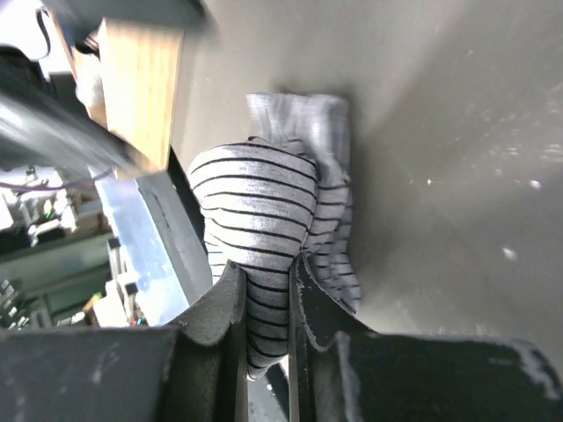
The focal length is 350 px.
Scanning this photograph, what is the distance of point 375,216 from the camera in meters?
0.132

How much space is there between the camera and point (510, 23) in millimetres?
80

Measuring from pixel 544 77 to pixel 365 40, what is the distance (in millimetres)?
55

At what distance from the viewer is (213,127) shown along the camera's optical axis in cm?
23.0

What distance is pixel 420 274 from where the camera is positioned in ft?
0.401

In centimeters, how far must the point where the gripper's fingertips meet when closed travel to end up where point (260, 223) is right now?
3.4

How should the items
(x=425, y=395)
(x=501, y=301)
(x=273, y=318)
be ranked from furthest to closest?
1. (x=273, y=318)
2. (x=501, y=301)
3. (x=425, y=395)

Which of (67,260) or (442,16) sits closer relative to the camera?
(442,16)

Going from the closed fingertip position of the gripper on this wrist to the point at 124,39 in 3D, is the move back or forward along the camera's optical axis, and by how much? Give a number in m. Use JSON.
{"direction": "forward", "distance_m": 0.065}

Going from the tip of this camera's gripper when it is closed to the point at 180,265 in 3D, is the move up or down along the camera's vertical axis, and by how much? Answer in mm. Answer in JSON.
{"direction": "down", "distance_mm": 38}

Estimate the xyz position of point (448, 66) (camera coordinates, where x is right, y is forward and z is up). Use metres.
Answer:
(0.046, 0.094, 0.041)

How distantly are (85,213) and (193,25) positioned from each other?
12.067 ft

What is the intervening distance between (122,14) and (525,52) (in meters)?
0.139

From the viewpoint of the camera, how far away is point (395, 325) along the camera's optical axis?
14.0 centimetres

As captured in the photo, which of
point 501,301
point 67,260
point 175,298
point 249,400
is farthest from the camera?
point 67,260

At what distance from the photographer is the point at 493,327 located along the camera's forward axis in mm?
105

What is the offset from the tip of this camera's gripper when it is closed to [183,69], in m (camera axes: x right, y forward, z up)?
(-0.066, 0.096, 0.124)

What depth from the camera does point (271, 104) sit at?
0.508ft

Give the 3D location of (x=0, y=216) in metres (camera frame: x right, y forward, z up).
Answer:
(-2.359, 2.858, -0.023)

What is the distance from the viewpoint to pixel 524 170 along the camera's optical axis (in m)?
0.086

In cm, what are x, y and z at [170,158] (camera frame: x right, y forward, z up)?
(-11.3, 34.9, 5.6)

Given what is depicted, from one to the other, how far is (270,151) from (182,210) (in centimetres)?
23.7

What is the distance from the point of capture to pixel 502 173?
0.297 ft

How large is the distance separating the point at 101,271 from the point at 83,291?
27.9cm

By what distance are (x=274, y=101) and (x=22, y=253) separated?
424.4cm

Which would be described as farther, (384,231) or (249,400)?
(249,400)

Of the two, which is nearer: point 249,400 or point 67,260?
point 249,400
